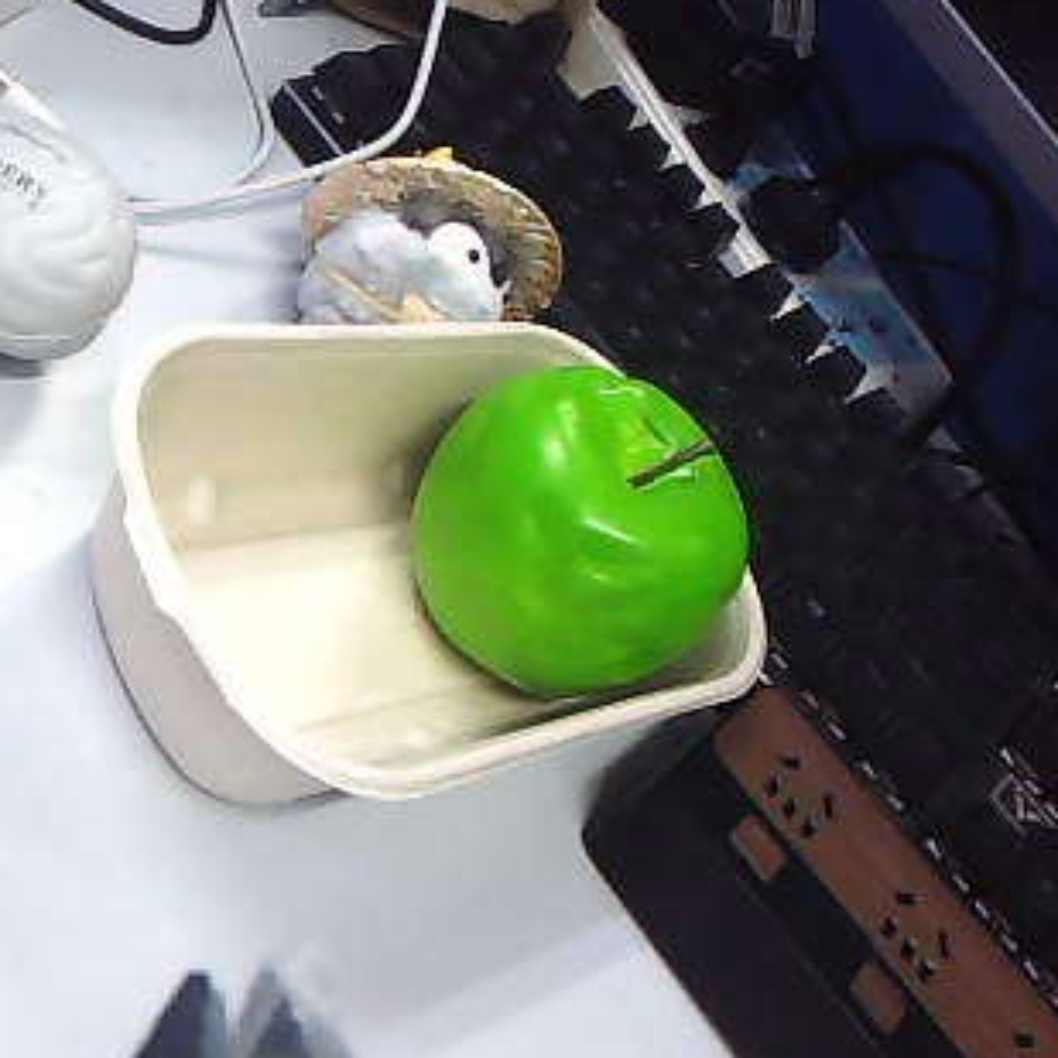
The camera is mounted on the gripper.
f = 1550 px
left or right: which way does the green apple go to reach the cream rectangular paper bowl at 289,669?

left

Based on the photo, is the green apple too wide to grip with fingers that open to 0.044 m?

yes

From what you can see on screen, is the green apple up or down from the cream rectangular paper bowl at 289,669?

up

